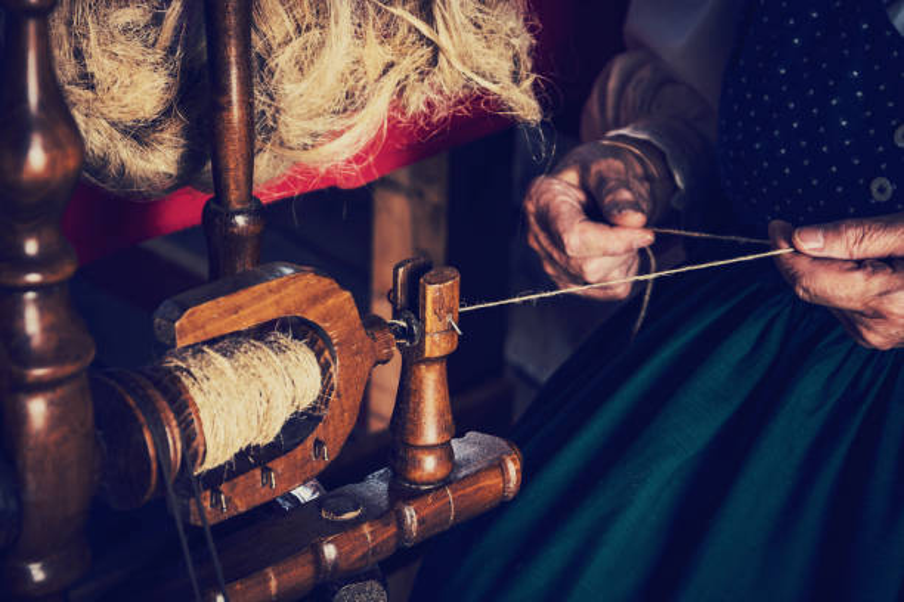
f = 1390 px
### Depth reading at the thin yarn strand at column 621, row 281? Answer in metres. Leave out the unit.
1.00

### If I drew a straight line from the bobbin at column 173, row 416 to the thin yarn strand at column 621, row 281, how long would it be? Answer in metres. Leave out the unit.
0.37

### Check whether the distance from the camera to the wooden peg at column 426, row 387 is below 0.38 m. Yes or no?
no

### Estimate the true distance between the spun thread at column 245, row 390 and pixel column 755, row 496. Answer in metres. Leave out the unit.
0.37

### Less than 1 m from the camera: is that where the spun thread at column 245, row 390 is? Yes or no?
yes

